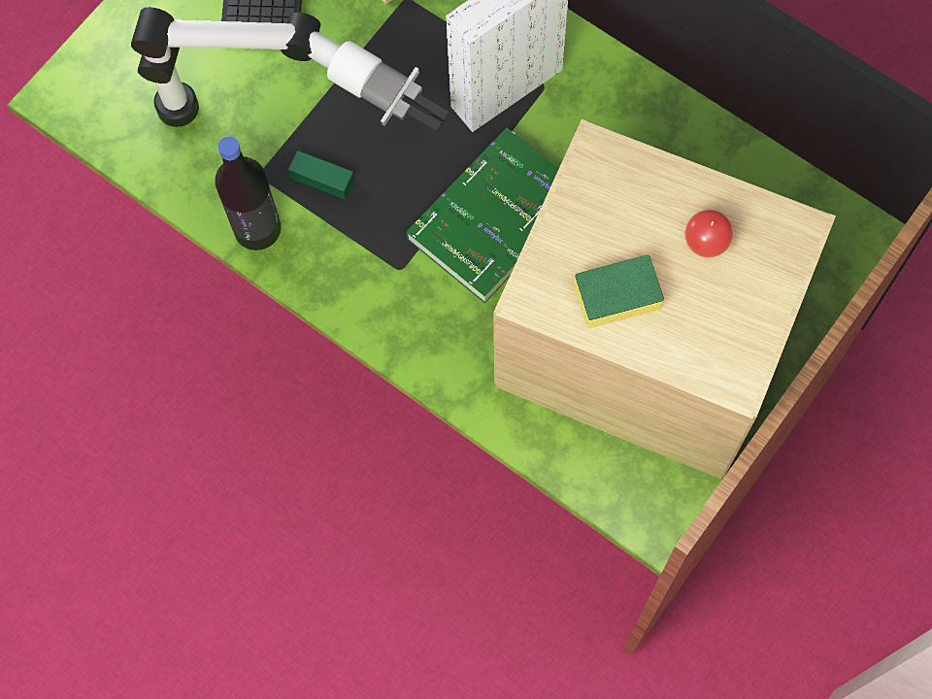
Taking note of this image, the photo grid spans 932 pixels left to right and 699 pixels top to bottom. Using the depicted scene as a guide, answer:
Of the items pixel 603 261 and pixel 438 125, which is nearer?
pixel 603 261

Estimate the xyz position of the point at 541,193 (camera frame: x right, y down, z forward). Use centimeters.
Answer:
(11.9, -24.7, 260.2)

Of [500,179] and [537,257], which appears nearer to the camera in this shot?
[537,257]

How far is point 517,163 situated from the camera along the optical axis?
2619 millimetres

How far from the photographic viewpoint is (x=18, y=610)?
3.159m

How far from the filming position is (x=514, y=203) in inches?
102.25

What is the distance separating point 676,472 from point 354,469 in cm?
92.4

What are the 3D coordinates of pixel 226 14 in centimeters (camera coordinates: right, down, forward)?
(-39.8, -55.8, 273.6)

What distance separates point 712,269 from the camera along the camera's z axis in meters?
2.242

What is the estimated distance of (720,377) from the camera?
7.195ft

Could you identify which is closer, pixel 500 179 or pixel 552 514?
pixel 500 179

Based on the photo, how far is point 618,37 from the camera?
2.965 m

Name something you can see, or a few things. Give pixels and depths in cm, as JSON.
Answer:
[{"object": "book", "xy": [486, 215], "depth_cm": 259.1}, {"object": "box", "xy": [502, 53], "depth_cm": 249.9}]

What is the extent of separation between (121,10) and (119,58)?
9.1 centimetres

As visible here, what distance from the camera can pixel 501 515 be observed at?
320.3 centimetres

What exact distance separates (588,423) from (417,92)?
57.6cm

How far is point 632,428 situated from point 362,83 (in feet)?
2.206

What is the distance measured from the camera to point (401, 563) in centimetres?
317.6
